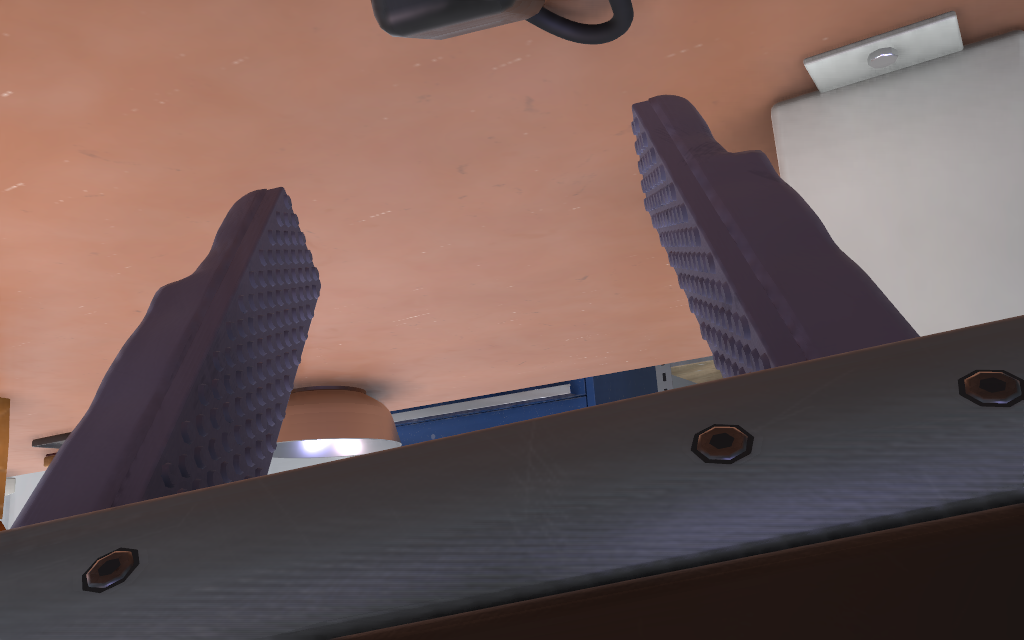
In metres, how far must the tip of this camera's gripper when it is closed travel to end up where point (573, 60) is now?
0.146

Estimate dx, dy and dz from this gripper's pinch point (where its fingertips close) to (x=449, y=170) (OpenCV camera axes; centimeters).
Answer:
(-1.9, -4.1, 20.9)

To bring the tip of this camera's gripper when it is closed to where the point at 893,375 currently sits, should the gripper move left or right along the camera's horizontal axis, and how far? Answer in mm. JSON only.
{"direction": "right", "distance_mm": 39}

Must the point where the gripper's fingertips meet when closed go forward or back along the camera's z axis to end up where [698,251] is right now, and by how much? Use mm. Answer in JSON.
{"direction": "back", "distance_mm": 54}

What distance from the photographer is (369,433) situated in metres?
0.829

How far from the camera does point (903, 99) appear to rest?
0.323 meters

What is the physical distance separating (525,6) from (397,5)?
3.1 cm

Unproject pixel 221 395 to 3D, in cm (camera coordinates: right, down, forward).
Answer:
(-4.1, 1.1, 12.6)

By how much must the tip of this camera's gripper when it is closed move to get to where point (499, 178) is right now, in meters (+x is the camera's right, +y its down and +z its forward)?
(0.003, -0.039, 0.221)

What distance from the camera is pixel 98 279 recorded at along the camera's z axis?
0.504 m

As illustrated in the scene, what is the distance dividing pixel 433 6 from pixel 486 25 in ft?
0.083

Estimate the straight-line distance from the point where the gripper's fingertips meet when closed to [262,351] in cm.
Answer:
5.8

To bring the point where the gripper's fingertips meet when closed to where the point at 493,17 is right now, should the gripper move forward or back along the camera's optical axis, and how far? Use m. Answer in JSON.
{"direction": "forward", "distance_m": 0.025}

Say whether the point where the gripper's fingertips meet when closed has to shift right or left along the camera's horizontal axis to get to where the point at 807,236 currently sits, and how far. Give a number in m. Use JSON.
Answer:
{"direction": "right", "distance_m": 0.047}

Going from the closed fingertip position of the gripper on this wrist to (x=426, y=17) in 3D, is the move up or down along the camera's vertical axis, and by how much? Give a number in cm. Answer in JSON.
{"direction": "up", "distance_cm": 4.4}

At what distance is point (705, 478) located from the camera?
0.218ft

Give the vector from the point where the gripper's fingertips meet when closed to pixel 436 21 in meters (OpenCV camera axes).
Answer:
(-0.009, -0.043, 0.021)

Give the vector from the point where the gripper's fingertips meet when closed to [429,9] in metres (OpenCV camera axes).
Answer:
(-0.010, -0.045, 0.018)

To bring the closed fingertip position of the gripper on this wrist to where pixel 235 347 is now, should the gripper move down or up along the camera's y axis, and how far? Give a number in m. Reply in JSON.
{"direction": "down", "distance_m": 0.029}

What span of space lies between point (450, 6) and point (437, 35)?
22 mm
